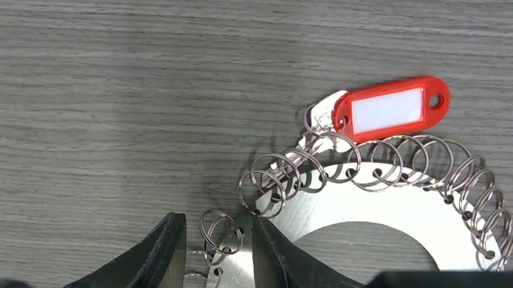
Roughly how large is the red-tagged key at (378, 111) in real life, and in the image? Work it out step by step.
Actual span ≈ 5.0 cm
Endpoints: (332, 121), (450, 97)
Span in the image = √((450 − 332)² + (121 − 97)²) = 120 px
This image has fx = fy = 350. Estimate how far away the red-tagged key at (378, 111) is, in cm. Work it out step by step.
Distance from the camera = focal length × actual span ÷ span in the image = 350 × 5.0 ÷ 120 = 14.6 cm
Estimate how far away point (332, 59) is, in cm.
14.6
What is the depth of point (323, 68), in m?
0.15
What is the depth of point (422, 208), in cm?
15.8
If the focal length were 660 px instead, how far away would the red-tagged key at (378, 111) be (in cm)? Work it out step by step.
Distance from the camera = focal length × actual span ÷ span in the image = 660 × 5.0 ÷ 120 = 27.5 cm
